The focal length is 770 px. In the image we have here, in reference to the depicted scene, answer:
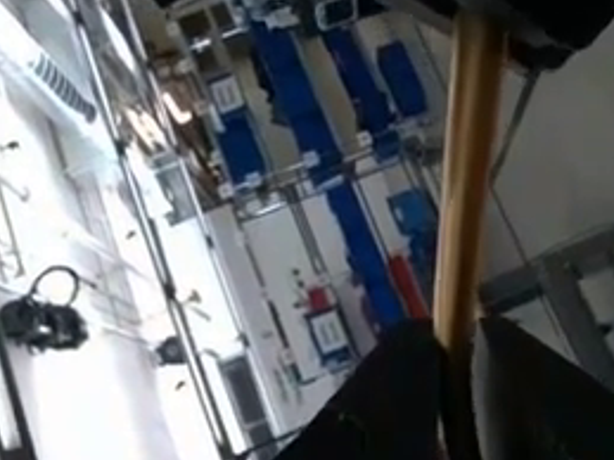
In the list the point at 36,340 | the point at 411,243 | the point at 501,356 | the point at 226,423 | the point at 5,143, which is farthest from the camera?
the point at 411,243

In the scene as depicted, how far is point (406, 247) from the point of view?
16.366ft

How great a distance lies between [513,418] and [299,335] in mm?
4676

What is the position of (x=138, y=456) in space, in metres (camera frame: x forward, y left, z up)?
(4.126, 0.857, -1.176)

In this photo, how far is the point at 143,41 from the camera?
4.818m

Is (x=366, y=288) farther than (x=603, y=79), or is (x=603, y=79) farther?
(x=366, y=288)

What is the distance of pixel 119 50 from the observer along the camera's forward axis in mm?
4789

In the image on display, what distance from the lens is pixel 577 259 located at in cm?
269.1

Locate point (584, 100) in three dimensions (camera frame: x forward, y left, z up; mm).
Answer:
(3150, -1183, 550)

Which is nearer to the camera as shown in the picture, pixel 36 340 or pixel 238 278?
pixel 36 340

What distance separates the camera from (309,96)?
4.843 metres

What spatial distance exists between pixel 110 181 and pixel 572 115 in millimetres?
2668

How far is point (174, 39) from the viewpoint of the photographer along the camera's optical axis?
483.6 centimetres

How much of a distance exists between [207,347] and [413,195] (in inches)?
63.75

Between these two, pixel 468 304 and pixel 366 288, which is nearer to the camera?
pixel 468 304

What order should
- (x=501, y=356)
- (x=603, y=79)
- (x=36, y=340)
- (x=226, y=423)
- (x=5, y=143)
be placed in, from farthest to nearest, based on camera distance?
(x=226, y=423)
(x=5, y=143)
(x=36, y=340)
(x=603, y=79)
(x=501, y=356)

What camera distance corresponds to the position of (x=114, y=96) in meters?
4.739

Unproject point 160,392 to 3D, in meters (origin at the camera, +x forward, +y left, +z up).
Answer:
(4.519, 0.820, -0.926)

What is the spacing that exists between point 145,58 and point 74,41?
408mm

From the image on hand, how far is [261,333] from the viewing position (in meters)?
4.690

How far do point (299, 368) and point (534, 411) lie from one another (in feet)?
15.340

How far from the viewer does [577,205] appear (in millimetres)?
3671
